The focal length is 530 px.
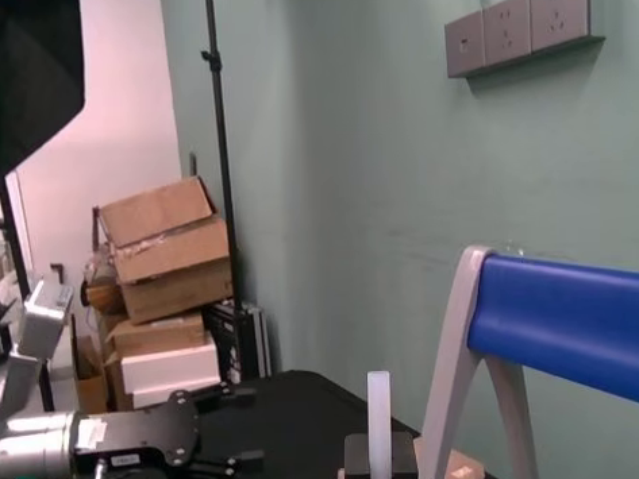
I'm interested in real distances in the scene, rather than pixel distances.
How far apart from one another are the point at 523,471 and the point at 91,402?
2.189 metres

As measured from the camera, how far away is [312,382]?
2.821 feet

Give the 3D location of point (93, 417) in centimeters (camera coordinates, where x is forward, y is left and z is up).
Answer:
(45.8, 19.3, -15.3)

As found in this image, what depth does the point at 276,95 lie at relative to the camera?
5.208 feet

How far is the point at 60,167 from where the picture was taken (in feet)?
8.190

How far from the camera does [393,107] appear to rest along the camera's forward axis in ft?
3.569

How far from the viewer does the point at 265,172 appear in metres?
1.718

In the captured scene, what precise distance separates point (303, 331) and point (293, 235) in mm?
291

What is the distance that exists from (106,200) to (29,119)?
4.689 ft

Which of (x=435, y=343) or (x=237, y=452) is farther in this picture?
(x=435, y=343)

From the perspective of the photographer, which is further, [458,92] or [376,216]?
[376,216]

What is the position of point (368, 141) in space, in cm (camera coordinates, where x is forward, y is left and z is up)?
(118.2, -10.8, 21.7)

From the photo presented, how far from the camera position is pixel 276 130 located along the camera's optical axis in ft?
5.300

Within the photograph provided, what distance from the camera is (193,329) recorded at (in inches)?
72.26

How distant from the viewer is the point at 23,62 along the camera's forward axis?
1204 mm

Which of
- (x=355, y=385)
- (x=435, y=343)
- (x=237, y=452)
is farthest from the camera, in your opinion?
(x=355, y=385)

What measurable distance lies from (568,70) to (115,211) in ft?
5.023
